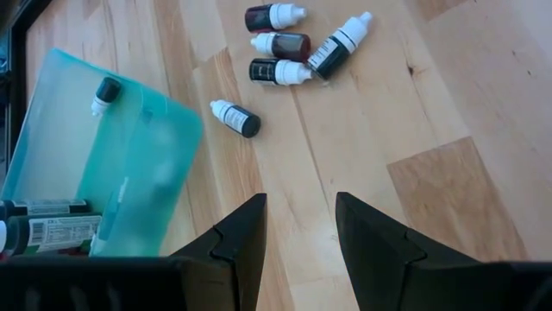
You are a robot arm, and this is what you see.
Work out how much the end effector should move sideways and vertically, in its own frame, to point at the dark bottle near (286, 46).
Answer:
0.4 cm to the left, 6.2 cm up.
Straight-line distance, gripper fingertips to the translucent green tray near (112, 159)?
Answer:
About 28.6 cm.
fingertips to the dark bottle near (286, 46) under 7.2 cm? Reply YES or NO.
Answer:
NO.
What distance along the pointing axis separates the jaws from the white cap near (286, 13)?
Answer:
About 13.0 cm.
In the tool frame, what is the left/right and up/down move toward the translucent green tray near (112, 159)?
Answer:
19.8 cm to the left, 5.4 cm down.
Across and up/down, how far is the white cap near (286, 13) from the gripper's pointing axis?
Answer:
0.4 cm to the left, 8.5 cm up.
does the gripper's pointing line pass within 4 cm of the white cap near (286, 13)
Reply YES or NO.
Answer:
NO.
